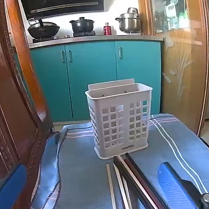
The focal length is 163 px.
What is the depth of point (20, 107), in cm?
28.4
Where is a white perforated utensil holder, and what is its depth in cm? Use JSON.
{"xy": [119, 123], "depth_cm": 35.5}
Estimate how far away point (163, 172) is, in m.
0.10
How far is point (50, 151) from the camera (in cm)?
40.9
